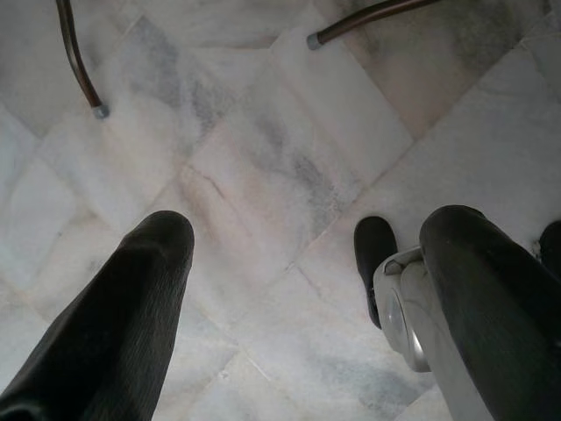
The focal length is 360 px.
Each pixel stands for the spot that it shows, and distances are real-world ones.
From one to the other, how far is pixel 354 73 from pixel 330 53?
0.179 ft

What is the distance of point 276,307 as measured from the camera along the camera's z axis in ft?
2.09

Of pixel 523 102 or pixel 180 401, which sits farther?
pixel 180 401

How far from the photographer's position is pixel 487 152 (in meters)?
0.58

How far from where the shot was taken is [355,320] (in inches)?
24.23

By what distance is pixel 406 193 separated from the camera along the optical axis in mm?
597

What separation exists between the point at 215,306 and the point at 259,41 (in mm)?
481

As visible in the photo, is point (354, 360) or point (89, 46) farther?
point (89, 46)

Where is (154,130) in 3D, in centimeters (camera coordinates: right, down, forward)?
(-23.8, -14.8, 66.6)

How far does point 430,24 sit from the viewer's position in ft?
1.94

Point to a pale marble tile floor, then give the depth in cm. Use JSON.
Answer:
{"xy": [263, 175], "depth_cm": 63.5}

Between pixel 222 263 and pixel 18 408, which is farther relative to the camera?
pixel 222 263

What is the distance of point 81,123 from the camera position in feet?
2.27

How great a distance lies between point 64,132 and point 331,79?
0.52 metres

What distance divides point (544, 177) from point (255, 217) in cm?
47.4

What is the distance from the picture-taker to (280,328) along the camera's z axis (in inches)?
25.08

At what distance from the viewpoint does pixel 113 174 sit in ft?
2.23

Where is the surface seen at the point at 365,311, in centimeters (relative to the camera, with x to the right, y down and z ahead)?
(13.9, 17.3, 61.3)
